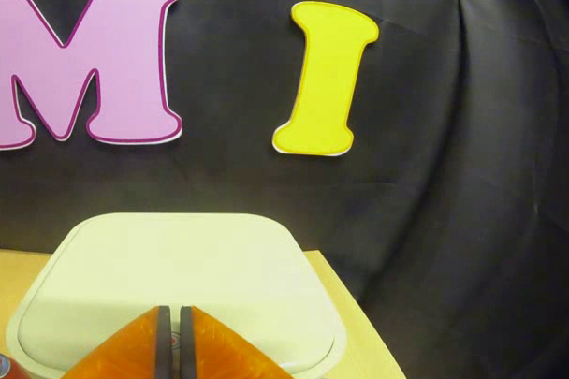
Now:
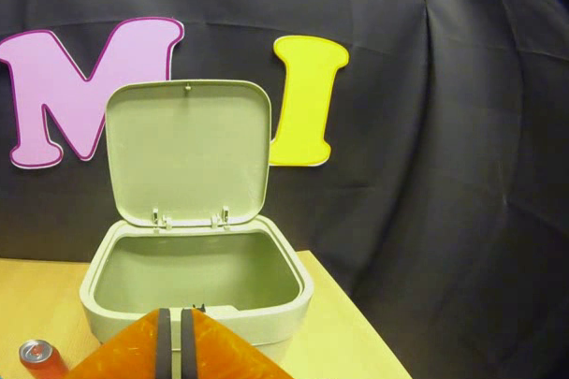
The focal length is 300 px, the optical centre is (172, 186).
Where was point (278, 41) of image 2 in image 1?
[297, 6]
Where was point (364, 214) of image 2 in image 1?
[382, 214]
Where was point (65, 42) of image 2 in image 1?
[40, 5]
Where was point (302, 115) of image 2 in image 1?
[323, 96]
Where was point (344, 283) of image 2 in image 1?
[354, 287]
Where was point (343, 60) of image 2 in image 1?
[372, 35]
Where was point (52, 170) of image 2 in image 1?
[25, 152]
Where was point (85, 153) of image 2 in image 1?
[61, 132]
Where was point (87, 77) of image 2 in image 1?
[64, 42]
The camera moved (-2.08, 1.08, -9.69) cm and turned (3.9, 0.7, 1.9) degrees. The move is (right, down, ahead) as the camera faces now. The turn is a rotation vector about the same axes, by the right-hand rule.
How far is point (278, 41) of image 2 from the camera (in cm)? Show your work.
Same point in image 1: (297, 6)
Lens distortion: too large to triangulate
Estimated depth ≈ 47.1 cm
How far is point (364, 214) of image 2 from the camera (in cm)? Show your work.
Same point in image 1: (382, 214)
Lens distortion: too large to triangulate
Estimated depth ≈ 64.5 cm
